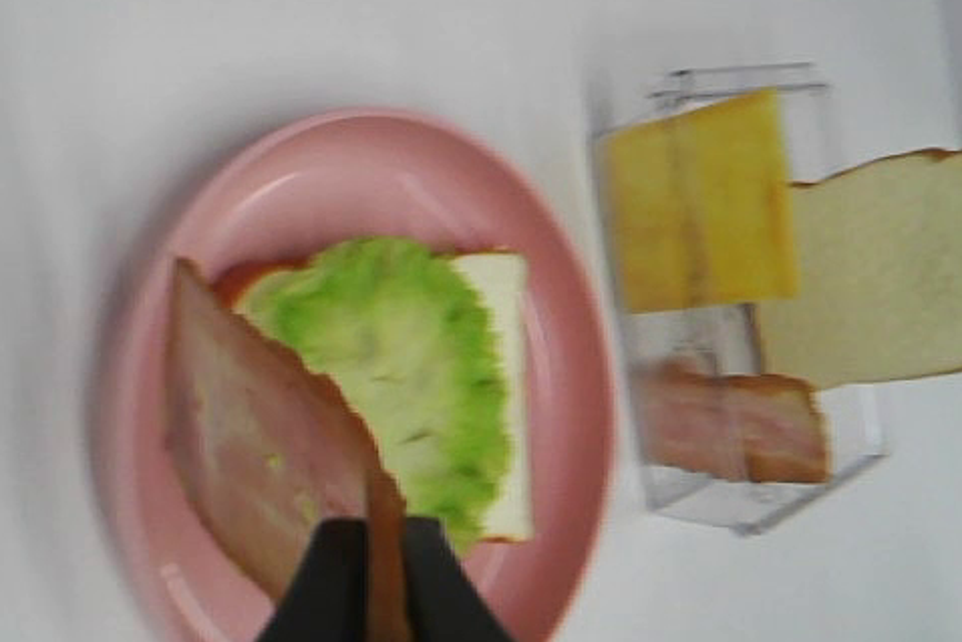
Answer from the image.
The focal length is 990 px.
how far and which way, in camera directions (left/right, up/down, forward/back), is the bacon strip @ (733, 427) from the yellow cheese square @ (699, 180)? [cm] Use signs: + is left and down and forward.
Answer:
-1.6, +10.0, +0.6
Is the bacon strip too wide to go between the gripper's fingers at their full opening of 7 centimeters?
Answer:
No
